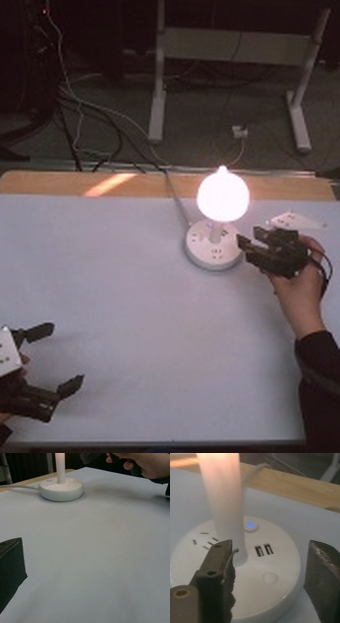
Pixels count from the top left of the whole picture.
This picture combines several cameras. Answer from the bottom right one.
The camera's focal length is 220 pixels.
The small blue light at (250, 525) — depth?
21.3 cm
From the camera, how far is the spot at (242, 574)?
17.5 cm
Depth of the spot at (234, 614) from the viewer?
15.3 cm
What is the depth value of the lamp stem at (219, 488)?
12.8 cm
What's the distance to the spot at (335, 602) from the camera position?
7.2 cm
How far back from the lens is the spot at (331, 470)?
169.6 cm
